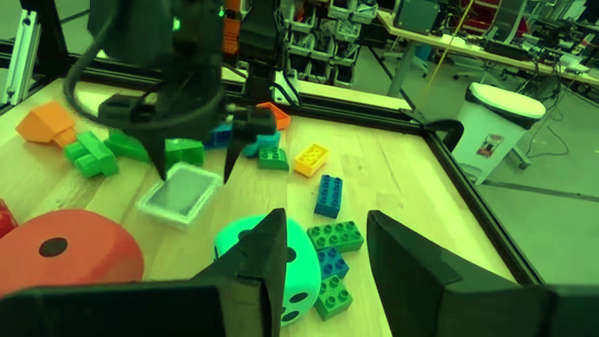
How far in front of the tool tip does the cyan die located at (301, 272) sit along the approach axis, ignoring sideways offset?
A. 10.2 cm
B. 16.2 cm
A
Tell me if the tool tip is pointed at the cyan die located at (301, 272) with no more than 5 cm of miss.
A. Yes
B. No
B
